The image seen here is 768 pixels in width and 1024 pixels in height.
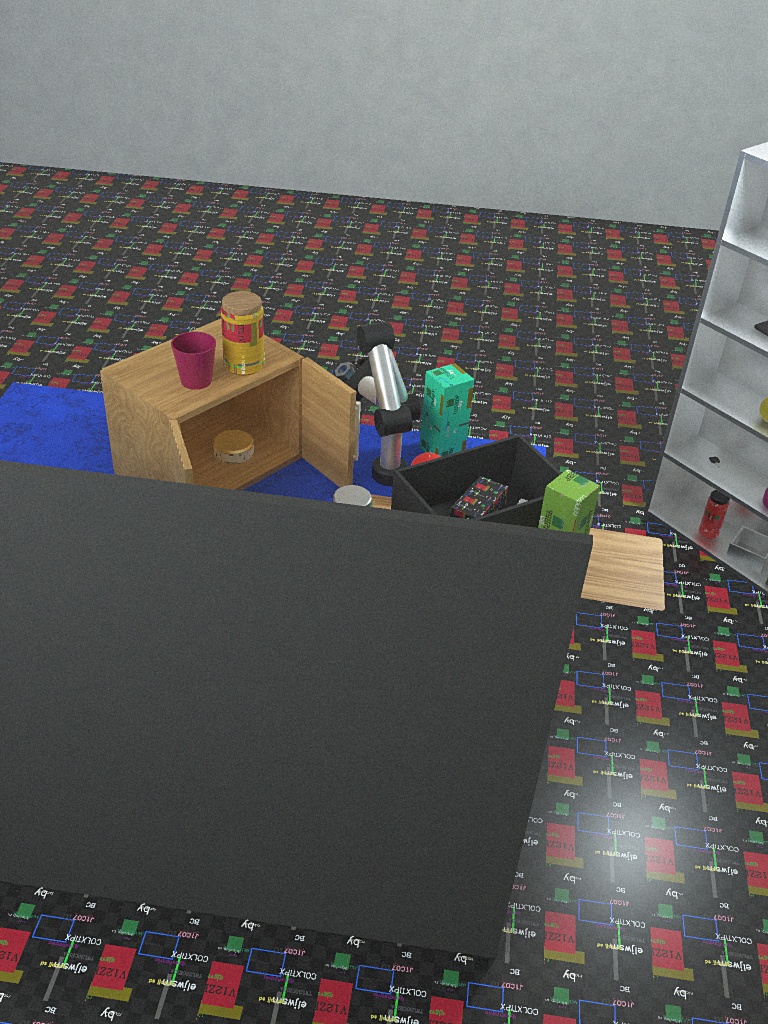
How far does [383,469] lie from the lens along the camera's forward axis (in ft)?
7.266

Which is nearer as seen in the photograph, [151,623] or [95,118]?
[151,623]

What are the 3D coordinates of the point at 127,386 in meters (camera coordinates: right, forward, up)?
(-0.491, 2.020, 0.240)

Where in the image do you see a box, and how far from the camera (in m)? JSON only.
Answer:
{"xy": [446, 410], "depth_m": 2.214}

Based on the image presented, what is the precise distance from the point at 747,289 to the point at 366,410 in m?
1.308

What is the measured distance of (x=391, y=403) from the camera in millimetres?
2141

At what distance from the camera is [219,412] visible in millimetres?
2370

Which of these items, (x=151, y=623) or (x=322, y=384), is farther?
(x=322, y=384)

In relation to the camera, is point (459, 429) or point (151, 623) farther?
point (459, 429)

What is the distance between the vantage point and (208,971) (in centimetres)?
205.9

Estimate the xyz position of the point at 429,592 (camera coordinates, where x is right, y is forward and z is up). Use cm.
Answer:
(6.5, 151.0, -11.5)

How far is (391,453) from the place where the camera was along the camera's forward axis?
218.9 cm

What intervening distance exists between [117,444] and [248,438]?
0.901 ft

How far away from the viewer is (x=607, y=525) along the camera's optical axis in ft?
10.448

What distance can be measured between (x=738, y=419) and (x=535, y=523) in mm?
1053

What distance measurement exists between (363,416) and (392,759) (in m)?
1.954

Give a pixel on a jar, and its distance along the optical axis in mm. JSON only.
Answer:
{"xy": [242, 333], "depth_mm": 2006}

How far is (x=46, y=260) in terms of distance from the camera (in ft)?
14.186

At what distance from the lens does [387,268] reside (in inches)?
174.26
